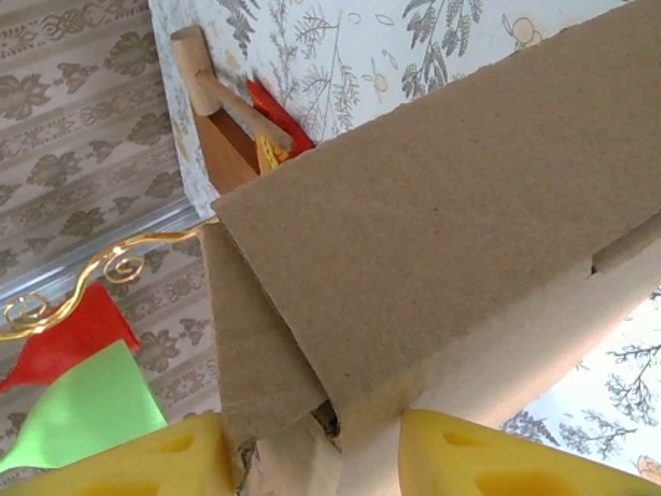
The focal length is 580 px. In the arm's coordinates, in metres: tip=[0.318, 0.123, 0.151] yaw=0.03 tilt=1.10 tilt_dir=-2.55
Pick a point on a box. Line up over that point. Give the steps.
Box: pixel (436, 261)
Spot straight below the gripper: (319, 439)
Gap right in the image ≈ -0.009 m, after correcting for the viewing angle (in raw pixels, the point is right of the landing spot)
Gap up in the image ≈ 0.018 m
Image right, in the arm's axes = (cos(yaw), sin(yaw)) = (cos(0.03), sin(0.03)) = (1.000, 0.030)
Image up, in the arm's axes = (-sin(yaw), cos(yaw)) = (-0.030, 1.000)
Move = gap right × image right + gap up × image up = -0.009 × (1.000, 0.030) + 0.018 × (-0.030, 1.000) = (-0.010, 0.018) m
Target = tip + move = (0.318, 0.123) + (-0.010, 0.018) = (0.308, 0.141) m
Distance to move = √((-0.010)² + 0.018²) = 0.021 m
Lined up before the move (within 0.02 m)? 0.021 ≥ 0.02, so no
